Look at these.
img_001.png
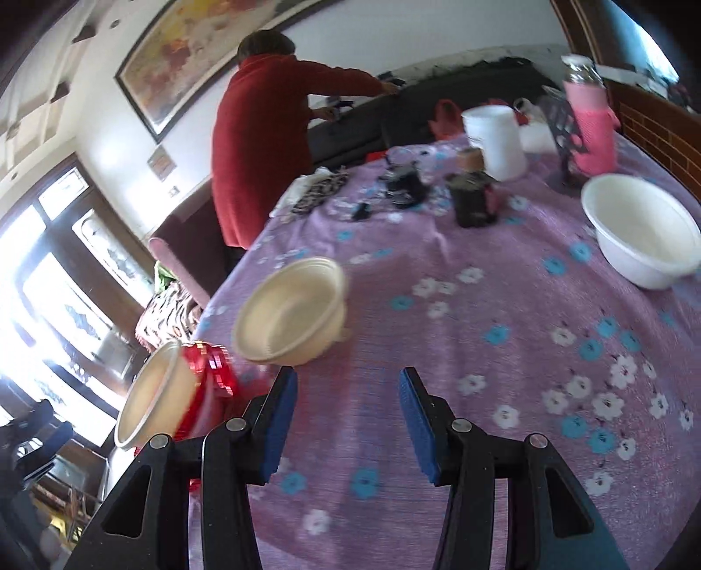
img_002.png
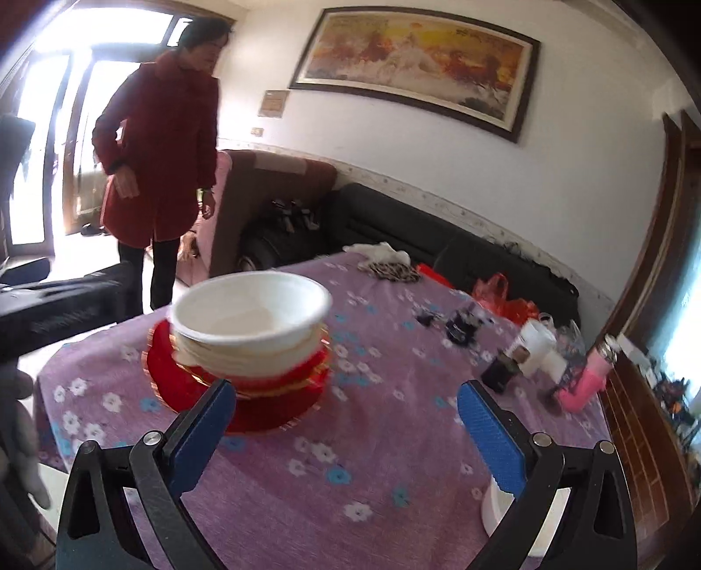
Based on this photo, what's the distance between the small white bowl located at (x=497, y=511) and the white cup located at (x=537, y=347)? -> 15.7 in
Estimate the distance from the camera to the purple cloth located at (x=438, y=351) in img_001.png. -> 8.4 in
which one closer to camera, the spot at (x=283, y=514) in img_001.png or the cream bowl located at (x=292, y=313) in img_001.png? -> the spot at (x=283, y=514) in img_001.png
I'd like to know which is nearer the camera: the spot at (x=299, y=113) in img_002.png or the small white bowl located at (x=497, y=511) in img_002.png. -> the small white bowl located at (x=497, y=511) in img_002.png
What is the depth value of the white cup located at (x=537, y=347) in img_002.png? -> 18.0 in
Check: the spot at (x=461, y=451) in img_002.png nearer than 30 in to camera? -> yes
